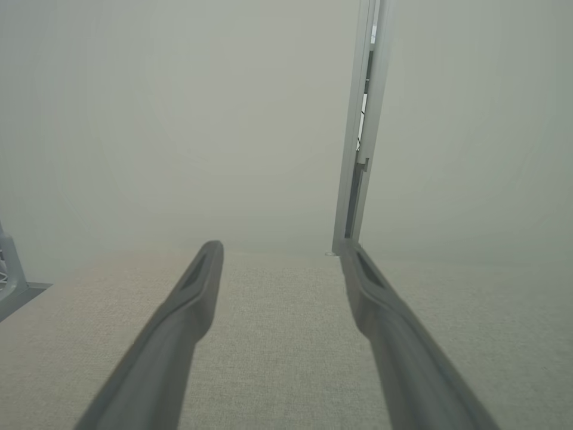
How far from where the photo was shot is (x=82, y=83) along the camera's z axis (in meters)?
0.694

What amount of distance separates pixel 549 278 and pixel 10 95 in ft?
3.972

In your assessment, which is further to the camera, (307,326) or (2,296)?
(2,296)

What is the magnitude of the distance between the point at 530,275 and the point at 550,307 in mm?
116

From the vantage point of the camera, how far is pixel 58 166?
0.759 m

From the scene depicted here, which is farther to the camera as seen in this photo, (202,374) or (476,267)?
(476,267)

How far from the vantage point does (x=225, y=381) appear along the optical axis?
0.248 metres

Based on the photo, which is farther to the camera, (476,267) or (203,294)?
(476,267)

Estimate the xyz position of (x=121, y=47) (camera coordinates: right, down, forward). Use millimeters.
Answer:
(-374, -381, 667)

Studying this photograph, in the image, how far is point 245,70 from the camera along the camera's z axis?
675 millimetres

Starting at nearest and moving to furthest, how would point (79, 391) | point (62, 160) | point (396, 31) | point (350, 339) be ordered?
1. point (79, 391)
2. point (350, 339)
3. point (396, 31)
4. point (62, 160)

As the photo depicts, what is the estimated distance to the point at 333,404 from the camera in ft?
0.761

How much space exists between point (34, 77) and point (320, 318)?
2.830ft

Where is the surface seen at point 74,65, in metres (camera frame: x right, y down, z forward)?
(-0.495, -0.351, 0.681)

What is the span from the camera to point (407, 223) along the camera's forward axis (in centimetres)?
78.1

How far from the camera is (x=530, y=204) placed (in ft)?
2.438

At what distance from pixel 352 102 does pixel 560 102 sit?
0.484m

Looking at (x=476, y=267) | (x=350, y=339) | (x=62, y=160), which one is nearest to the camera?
(x=350, y=339)

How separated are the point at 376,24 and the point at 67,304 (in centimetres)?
76.7

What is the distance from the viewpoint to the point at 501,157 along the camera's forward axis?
0.710 m

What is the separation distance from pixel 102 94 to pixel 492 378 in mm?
887

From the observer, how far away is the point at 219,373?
0.255m

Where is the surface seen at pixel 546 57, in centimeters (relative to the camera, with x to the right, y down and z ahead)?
(57.9, -35.3, 63.4)
